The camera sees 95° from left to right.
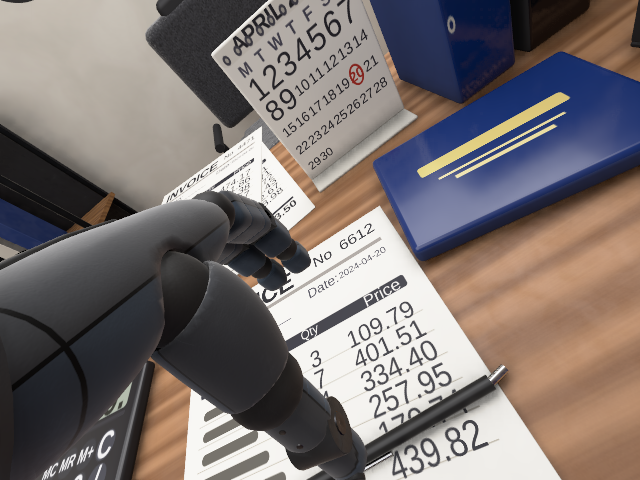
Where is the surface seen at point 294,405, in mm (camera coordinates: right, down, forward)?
(-7, 47, 83)

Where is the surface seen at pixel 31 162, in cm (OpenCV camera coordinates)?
(-163.4, -43.9, 166.0)

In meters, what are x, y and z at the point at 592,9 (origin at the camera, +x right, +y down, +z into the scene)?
(0.485, -0.410, 0.521)

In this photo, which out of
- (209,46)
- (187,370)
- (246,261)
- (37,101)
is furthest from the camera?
(37,101)

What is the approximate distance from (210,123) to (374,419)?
205.8 cm

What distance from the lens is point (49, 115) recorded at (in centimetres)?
167.9

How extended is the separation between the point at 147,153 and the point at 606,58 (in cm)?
221.3

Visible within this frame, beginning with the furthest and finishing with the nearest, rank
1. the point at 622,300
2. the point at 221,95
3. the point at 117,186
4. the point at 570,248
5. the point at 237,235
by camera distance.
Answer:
the point at 117,186 > the point at 221,95 > the point at 570,248 > the point at 622,300 > the point at 237,235

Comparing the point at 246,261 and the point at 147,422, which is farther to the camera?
the point at 147,422

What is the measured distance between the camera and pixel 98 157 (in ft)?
6.180

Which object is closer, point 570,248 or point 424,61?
point 570,248

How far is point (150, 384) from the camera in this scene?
1.967 feet

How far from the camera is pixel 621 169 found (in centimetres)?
34.1

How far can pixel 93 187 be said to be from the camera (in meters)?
1.832

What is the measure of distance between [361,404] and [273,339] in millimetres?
341

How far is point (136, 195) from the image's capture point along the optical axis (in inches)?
82.82

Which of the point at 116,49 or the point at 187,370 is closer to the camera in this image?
the point at 187,370

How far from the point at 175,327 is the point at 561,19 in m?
0.764

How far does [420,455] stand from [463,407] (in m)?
0.068

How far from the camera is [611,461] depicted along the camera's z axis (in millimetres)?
239

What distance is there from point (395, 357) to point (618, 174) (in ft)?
1.131

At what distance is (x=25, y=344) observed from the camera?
0.130 feet

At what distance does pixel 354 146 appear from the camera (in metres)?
0.665
